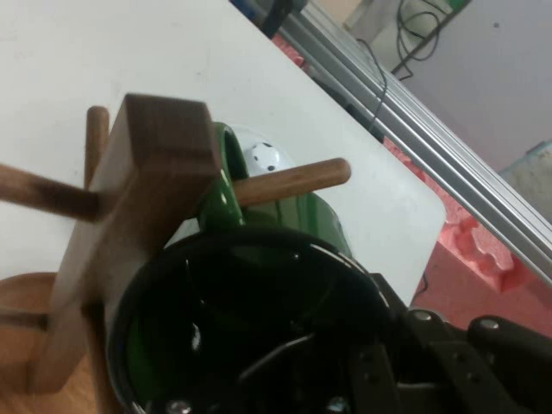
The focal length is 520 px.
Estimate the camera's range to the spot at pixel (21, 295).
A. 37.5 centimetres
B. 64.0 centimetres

A.

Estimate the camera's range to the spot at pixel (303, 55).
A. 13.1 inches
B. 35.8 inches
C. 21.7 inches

B.

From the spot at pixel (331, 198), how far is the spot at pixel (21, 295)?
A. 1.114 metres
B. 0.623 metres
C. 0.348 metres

C.

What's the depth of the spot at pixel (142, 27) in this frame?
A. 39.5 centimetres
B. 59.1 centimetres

B.

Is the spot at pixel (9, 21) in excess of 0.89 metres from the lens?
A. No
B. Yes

A.

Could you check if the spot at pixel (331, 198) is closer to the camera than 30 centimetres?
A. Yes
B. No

B.

